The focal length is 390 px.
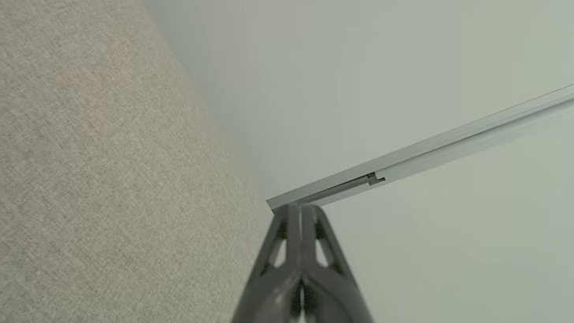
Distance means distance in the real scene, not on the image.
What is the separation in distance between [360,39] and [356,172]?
0.882 feet

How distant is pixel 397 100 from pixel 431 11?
6.40 inches

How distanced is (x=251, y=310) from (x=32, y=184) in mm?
167

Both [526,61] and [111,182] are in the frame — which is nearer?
[111,182]

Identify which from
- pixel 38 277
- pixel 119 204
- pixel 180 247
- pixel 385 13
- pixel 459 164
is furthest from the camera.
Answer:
pixel 459 164

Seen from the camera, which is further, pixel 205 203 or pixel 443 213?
pixel 443 213

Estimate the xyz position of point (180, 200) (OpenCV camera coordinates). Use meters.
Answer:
(-0.080, 0.030, 0.298)

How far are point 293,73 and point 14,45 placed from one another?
0.54 metres

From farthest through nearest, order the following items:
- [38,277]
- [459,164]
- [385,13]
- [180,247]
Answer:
[459,164] > [385,13] > [180,247] > [38,277]

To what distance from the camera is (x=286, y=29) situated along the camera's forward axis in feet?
2.26

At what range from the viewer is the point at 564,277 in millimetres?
902

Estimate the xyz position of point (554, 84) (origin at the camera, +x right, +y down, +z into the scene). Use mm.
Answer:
(503, -146, 702)

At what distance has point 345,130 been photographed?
0.77 metres

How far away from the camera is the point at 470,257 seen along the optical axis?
89.7 centimetres

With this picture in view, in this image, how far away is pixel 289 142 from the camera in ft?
2.57

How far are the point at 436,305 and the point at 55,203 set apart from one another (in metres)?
0.99

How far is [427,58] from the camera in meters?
0.69

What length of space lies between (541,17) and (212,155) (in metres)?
0.62

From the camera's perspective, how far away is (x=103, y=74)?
0.28m

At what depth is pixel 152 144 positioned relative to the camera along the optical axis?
0.965 feet

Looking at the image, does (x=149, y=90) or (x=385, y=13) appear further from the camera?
(x=385, y=13)

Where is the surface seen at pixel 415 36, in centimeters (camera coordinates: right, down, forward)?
(22.5, -22.0, 68.0)

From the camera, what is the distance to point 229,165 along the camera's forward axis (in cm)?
42.5
